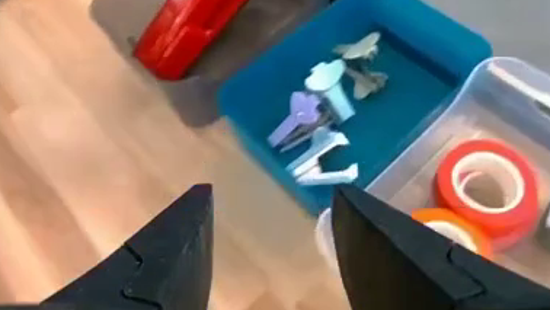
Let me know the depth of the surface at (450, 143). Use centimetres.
The depth is 39.6 cm.

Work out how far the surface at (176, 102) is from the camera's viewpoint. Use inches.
It's 15.1 in away.

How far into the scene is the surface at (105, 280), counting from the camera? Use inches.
2.5 in.

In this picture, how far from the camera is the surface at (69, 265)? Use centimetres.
That's 37.2 cm.

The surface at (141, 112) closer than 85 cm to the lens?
Yes.

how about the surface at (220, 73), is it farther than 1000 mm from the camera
No.

